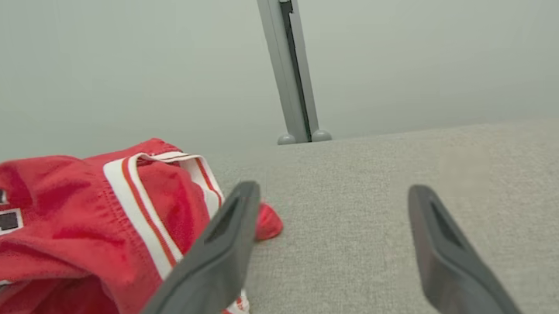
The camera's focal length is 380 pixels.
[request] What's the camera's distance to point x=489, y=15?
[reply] 58.9 centimeters
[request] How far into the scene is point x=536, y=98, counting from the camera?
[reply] 63.3 centimeters
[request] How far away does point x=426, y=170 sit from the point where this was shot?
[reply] 34.2 centimeters
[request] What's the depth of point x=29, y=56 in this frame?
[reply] 79.3 centimeters
